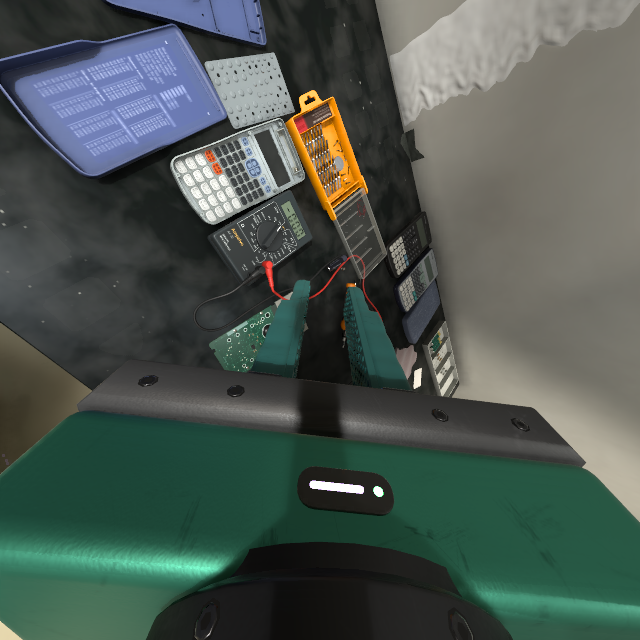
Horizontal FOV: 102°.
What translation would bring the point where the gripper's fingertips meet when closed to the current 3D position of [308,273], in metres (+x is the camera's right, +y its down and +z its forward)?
(-0.023, -0.053, 0.182)

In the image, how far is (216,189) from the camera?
0.941ft

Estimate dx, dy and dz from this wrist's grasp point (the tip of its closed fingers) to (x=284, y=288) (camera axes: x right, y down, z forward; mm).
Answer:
(-57, -27, 159)

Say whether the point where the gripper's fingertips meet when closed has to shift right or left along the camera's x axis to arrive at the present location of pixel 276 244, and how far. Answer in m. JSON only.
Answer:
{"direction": "left", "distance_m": 0.060}

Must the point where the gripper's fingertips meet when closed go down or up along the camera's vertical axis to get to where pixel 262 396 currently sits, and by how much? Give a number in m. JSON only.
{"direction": "down", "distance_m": 0.040}

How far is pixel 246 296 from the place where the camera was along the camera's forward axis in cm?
33.2

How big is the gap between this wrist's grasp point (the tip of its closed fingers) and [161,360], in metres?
0.205

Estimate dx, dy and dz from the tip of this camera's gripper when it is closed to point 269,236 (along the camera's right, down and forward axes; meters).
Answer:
(-0.066, -0.082, 0.098)

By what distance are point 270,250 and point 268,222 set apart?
0.033 meters

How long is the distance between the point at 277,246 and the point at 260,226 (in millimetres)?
31

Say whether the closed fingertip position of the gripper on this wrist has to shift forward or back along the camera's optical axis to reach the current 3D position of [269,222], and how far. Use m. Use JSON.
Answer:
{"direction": "forward", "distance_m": 0.102}

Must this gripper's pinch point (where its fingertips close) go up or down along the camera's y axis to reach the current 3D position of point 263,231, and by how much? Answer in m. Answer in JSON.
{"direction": "up", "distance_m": 0.088}

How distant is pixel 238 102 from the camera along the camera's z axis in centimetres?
29.1

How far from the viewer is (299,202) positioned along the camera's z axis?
0.361m

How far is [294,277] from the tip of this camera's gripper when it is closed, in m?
0.178

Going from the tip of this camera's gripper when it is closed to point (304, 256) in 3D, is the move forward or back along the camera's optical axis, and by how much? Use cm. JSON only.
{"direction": "forward", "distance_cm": 17.3}

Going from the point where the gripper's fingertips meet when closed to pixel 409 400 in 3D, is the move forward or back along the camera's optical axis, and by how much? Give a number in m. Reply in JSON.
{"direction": "back", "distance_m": 0.130}

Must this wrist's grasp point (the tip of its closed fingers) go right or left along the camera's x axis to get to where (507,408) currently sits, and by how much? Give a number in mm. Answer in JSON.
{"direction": "right", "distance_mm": 53}

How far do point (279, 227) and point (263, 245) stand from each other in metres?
0.030

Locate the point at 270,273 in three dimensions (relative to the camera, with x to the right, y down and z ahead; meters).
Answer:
(-0.060, -0.057, 0.311)
